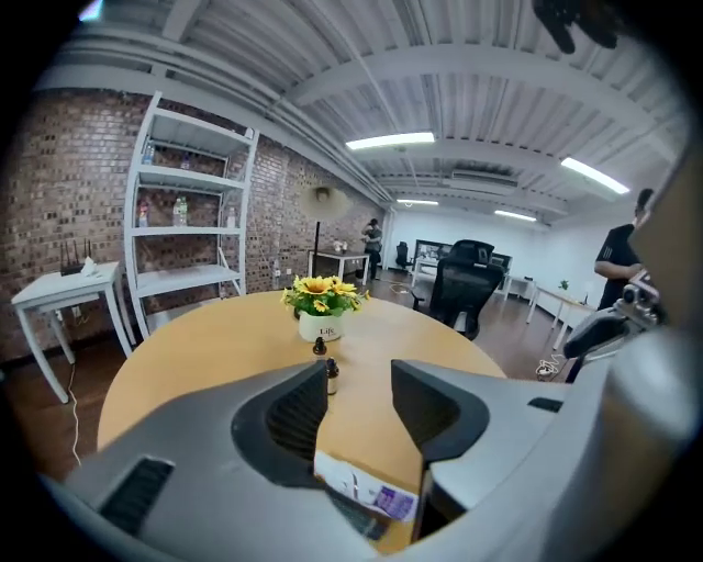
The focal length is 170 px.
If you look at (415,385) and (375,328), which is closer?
(415,385)

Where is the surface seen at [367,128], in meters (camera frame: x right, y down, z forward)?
(0.206, -2.584, 2.344)

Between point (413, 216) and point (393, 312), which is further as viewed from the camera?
point (413, 216)

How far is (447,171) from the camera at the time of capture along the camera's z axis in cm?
329.8

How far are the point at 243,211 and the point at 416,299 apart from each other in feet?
5.88

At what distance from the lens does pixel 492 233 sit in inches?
165.08

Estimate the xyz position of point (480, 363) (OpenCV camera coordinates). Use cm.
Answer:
(37.0, 26.3, 38.9)

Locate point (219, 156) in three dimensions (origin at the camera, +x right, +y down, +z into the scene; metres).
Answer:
(-1.564, -1.372, 1.325)

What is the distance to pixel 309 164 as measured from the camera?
2.63m

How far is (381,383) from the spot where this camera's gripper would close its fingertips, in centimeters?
28.5

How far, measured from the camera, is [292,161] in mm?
2322

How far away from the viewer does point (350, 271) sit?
4.78m

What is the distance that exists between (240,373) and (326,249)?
3410mm

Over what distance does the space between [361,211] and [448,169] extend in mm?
2576

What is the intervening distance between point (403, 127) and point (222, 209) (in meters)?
2.98

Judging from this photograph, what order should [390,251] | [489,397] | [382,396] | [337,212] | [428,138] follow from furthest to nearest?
1. [390,251]
2. [428,138]
3. [337,212]
4. [382,396]
5. [489,397]

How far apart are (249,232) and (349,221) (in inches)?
107.23

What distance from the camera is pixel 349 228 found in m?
4.33

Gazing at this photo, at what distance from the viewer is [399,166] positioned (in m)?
3.60

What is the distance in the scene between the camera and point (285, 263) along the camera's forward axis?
8.857 feet

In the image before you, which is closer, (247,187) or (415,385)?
(415,385)

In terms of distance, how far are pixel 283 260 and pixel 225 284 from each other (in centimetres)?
104.4

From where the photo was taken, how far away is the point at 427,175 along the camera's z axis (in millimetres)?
3661

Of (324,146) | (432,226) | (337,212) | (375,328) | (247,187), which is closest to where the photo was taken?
(337,212)

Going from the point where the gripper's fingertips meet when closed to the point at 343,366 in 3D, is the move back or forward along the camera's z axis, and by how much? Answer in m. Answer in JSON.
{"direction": "forward", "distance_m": 0.256}

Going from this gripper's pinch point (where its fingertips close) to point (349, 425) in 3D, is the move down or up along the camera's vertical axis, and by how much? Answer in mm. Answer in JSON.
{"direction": "down", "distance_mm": 198}

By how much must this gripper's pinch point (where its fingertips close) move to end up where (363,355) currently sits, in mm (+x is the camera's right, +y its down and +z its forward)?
(12, 158, 306)
